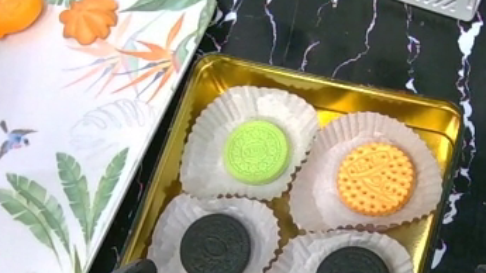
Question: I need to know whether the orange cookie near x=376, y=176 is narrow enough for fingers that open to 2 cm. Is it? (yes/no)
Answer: no

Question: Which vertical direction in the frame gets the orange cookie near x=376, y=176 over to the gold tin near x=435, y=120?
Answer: up

